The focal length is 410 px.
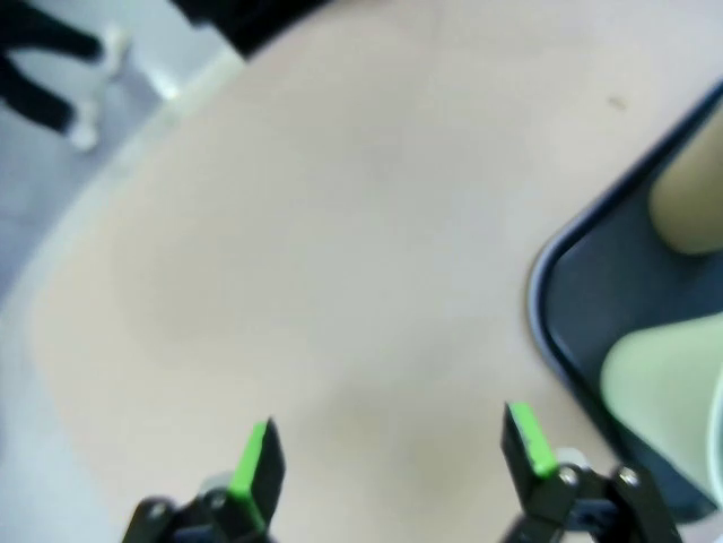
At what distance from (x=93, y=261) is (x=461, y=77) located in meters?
0.380

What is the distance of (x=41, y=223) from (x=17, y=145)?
1.673 feet

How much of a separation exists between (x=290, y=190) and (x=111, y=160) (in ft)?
5.256

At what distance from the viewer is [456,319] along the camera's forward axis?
272 mm

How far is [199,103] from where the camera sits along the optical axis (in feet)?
1.129

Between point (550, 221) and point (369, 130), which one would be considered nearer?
point (550, 221)

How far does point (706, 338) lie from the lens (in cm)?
13.0

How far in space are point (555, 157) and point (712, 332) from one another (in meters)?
0.174

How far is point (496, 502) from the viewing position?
252 millimetres

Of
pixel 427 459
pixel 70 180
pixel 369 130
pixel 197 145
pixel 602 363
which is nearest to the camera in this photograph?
pixel 602 363

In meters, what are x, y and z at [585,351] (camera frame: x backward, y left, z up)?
(-0.245, -0.149, -0.048)

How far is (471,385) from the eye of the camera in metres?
0.265

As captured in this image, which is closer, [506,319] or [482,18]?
[506,319]

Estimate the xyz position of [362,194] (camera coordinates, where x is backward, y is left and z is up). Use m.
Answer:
(-0.295, 0.000, 0.061)

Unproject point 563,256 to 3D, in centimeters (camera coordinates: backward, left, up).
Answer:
(-25.5, -13.5, 1.5)

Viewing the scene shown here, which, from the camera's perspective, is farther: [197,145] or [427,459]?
[197,145]

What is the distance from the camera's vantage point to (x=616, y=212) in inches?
9.76

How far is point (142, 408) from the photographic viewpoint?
32.5 centimetres

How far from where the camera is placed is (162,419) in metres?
0.320

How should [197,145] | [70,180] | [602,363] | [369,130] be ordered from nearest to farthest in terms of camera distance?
1. [602,363]
2. [369,130]
3. [197,145]
4. [70,180]

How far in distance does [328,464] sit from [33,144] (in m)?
2.304

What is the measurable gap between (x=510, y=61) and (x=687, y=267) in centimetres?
20.6

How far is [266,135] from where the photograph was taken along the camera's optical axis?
0.320 m
